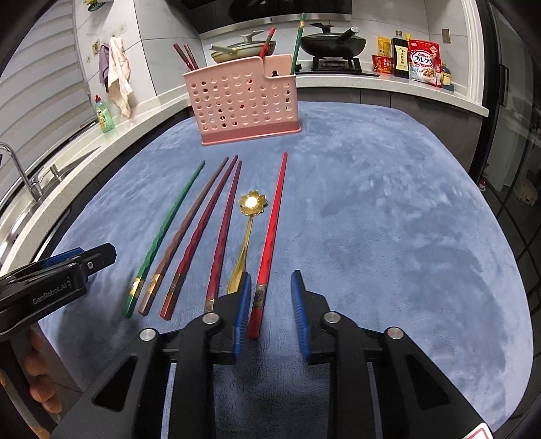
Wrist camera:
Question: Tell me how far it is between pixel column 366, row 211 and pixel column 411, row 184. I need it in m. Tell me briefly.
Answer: 0.086 meters or so.

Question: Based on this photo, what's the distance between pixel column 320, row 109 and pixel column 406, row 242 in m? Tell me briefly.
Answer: approx 0.407 meters

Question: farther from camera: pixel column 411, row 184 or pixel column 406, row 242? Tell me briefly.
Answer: Looks like pixel column 411, row 184.

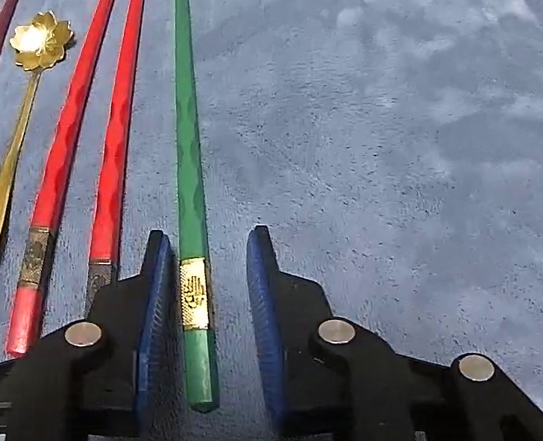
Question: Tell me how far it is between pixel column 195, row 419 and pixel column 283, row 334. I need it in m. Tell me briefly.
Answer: 0.040 meters or so.

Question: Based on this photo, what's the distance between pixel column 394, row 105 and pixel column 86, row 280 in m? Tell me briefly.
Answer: approx 0.115 meters

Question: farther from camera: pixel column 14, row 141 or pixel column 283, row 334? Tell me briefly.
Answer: Looks like pixel column 14, row 141.

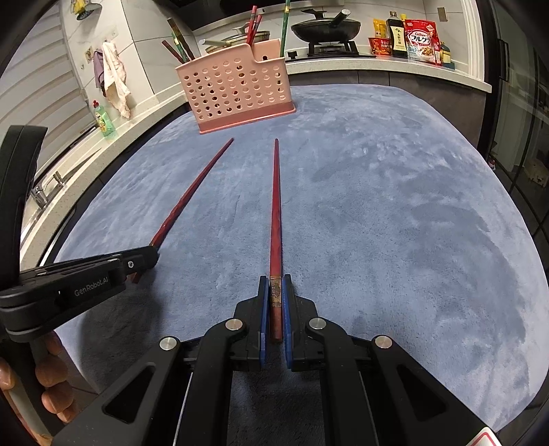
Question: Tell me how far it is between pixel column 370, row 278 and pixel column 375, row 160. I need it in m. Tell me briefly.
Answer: 0.134 meters or so.

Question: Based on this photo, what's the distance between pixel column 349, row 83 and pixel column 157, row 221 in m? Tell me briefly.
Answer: approx 0.753 meters

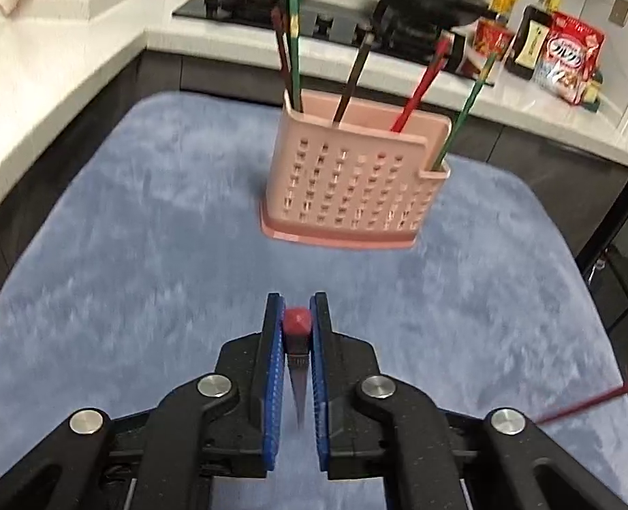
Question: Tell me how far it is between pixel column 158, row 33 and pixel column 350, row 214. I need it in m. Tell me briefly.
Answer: 0.556 meters or so.

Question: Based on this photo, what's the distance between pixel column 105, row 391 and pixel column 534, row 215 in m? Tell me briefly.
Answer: approx 0.644 meters

